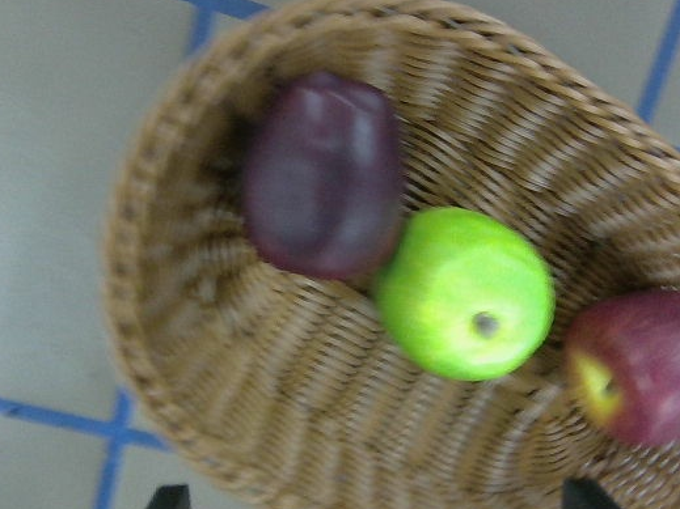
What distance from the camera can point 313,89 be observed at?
24.8 cm

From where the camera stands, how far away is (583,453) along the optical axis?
0.35 m

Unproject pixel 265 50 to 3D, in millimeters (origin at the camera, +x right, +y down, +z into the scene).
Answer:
(-29, -80, 240)

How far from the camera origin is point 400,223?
0.27m

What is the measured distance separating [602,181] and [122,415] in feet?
0.92

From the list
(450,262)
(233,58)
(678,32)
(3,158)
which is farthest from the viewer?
(678,32)

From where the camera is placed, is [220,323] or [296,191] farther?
[220,323]

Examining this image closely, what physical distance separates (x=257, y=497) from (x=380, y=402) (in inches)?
3.54

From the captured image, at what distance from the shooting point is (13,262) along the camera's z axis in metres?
0.31

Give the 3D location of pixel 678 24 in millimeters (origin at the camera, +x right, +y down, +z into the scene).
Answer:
(177, -121, 325)

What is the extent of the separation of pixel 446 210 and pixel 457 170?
42mm

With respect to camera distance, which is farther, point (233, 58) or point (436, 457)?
point (436, 457)

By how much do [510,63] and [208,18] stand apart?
14.4 cm

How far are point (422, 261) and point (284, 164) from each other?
0.07 meters

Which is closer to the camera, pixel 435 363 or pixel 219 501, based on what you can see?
pixel 435 363

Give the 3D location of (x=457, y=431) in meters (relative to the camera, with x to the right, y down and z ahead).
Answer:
(0.067, 0.101, 0.345)

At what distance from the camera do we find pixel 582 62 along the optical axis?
32.3cm

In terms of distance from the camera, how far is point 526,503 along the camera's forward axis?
13.59 inches

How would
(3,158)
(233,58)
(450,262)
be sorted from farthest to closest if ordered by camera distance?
(3,158) > (450,262) > (233,58)

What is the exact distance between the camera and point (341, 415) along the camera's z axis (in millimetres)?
337

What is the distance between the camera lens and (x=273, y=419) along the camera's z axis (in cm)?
31.7

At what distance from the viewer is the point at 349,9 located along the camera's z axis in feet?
0.81

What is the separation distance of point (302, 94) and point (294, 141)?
20mm
